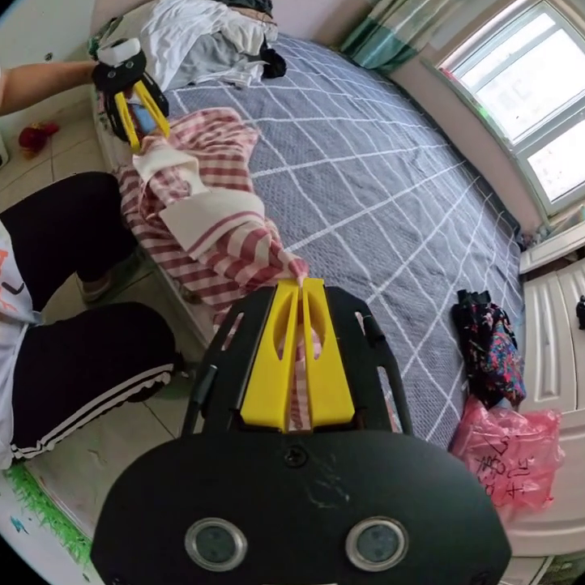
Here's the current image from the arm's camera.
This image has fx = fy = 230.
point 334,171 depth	528 mm
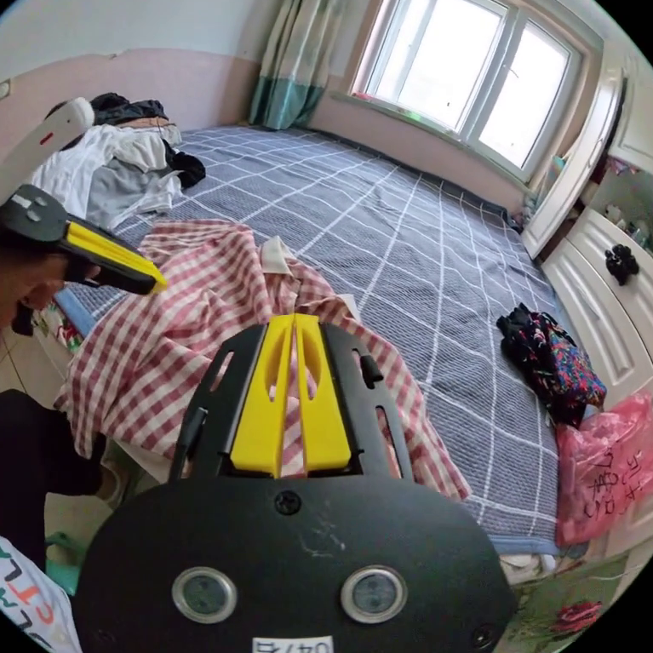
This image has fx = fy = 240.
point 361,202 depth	792 mm
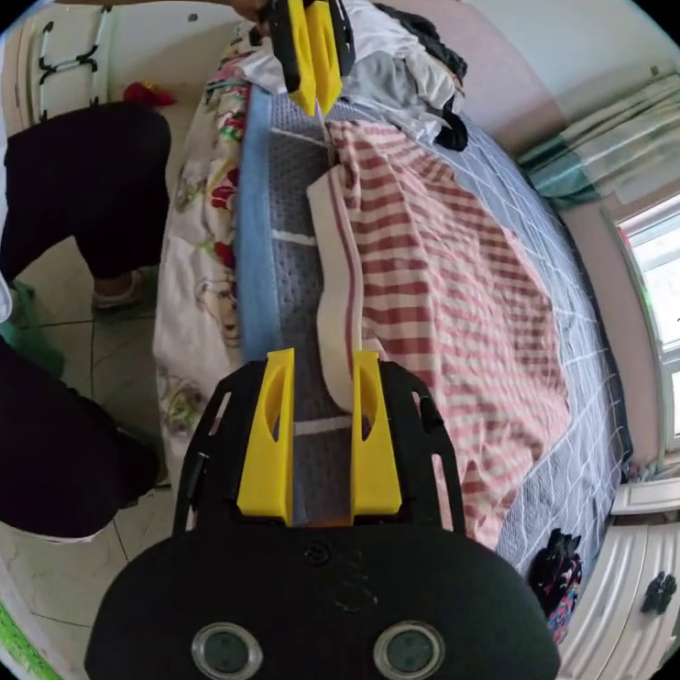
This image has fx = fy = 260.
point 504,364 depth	356 mm
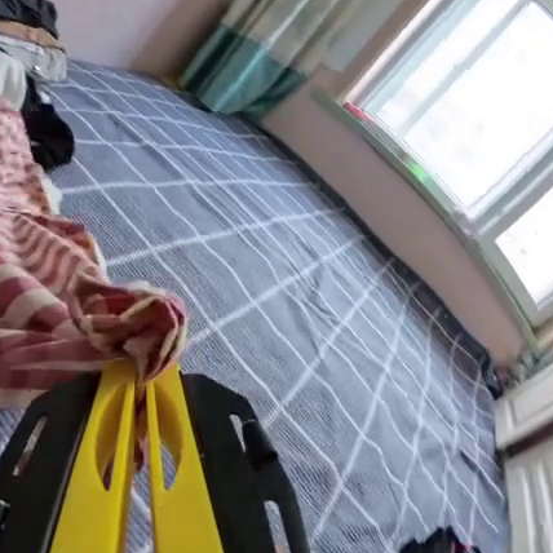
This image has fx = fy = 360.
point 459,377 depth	1462 mm
